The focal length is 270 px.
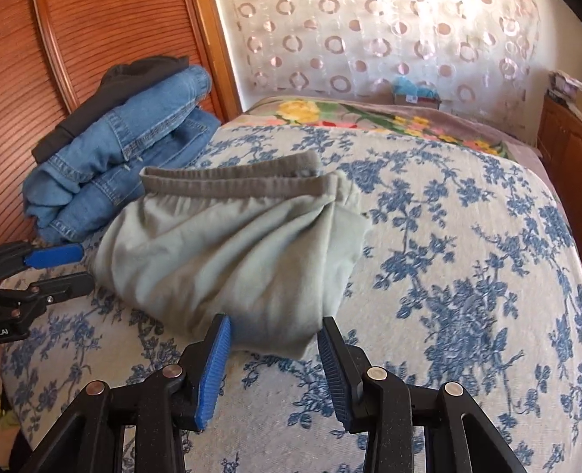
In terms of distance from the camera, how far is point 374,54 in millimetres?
1459

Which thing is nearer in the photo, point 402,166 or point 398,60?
point 402,166

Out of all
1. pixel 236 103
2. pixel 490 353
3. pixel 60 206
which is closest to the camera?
pixel 490 353

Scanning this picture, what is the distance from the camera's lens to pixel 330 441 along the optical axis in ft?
0.33

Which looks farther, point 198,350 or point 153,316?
point 153,316

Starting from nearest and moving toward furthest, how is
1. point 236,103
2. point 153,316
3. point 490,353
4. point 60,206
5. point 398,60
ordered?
point 490,353 < point 153,316 < point 60,206 < point 398,60 < point 236,103

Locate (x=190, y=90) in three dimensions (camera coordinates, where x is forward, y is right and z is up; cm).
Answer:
(27.9, -12.1, 18.5)

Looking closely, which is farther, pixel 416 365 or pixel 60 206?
pixel 60 206

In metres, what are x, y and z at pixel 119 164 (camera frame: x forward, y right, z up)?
(0.251, -0.194, 0.086)

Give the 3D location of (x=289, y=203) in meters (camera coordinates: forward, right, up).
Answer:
(0.163, -0.001, 0.020)

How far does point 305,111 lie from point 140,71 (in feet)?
3.19

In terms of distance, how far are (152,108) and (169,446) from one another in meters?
0.30

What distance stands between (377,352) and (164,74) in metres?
0.34

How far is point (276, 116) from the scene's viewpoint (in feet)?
3.62

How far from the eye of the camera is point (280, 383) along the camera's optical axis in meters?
0.12

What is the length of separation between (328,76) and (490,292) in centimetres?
200.1

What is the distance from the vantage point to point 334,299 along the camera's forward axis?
0.454 feet

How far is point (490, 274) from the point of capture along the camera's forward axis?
5.88 inches

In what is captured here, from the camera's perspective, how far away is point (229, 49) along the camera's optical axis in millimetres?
1784

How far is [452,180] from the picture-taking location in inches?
8.95

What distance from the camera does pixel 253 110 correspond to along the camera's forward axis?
4.020 feet

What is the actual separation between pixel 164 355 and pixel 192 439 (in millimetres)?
57

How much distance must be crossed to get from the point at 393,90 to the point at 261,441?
196.2 cm
